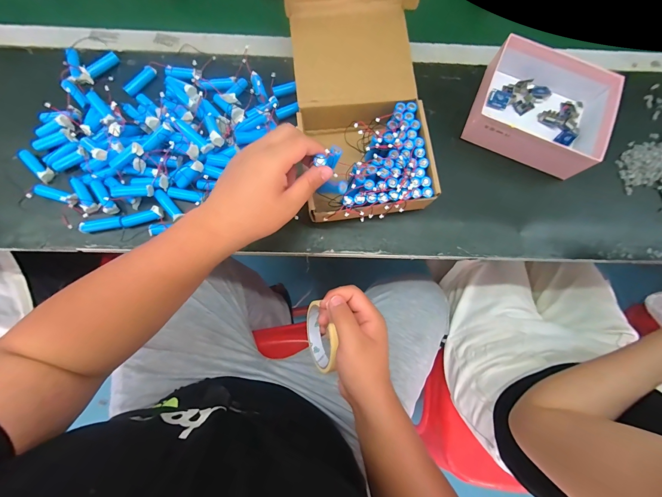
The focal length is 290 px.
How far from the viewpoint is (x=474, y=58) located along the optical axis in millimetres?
457

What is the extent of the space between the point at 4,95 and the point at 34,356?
1.455ft

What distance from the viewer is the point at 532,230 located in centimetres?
41.5

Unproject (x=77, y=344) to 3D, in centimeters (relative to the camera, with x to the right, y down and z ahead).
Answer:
(-23.6, 8.9, 27.1)

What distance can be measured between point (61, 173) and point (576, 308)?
0.906 m

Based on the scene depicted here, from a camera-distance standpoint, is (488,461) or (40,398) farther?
(488,461)

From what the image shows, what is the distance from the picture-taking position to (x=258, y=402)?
0.381 meters

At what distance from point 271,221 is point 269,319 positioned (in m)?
0.552

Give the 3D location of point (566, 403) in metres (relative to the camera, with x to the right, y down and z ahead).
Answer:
(0.284, 0.187, 0.349)

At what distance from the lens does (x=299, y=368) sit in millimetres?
518

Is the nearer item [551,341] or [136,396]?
[136,396]

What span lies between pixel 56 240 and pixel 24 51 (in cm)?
31.2

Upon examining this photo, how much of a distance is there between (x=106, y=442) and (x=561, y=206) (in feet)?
1.966

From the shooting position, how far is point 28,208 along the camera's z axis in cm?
38.2

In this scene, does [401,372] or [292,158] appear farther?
[401,372]

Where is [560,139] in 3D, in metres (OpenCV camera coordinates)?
(0.337, -0.161, 0.426)

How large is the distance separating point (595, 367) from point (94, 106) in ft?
2.473

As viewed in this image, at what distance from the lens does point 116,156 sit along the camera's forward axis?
381 mm

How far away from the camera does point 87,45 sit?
17.07 inches

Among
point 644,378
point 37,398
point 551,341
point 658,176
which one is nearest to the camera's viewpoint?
point 37,398

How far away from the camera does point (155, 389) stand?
45.4 cm

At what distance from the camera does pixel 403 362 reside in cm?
49.0

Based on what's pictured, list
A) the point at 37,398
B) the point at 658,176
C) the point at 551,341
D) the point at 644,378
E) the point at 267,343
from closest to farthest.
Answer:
the point at 37,398 → the point at 644,378 → the point at 658,176 → the point at 551,341 → the point at 267,343
